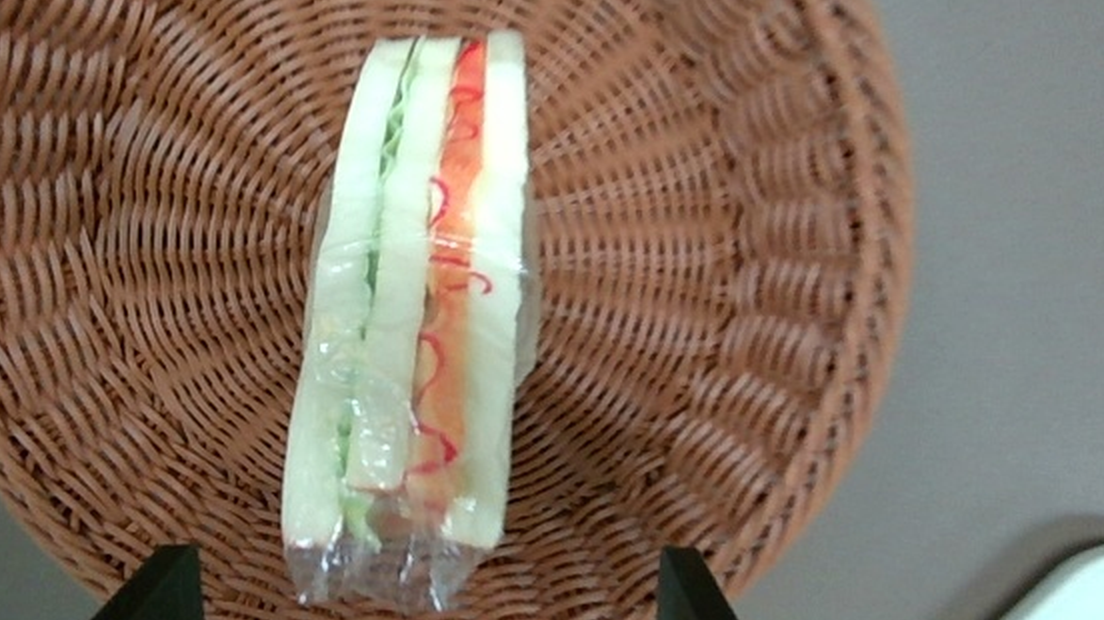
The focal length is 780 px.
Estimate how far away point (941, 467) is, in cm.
28.9
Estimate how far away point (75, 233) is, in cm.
26.5
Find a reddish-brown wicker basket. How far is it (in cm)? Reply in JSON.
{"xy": [71, 221], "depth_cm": 26.3}
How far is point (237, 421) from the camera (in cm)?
28.1
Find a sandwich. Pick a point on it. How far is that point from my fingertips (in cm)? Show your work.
Where the fingertips would meet: at (435, 558), depth ≈ 16.3 cm
Sandwich: at (413, 303), depth ≈ 17.7 cm
Forward = object depth − fingertip depth = 17.7 − 16.3 = 1.4 cm
Right of the fingertips ≈ -0.6 cm
Down from the fingertips ≈ -5.4 cm
Distance = √(forward² + right² + down²) = √(1.4² + (-0.6)² + (-5.4)²) = 5.6 cm
